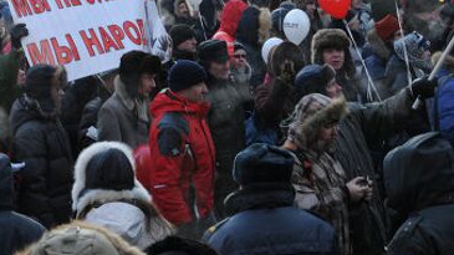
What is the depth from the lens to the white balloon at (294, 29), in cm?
1024.2
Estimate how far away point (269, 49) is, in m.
9.12
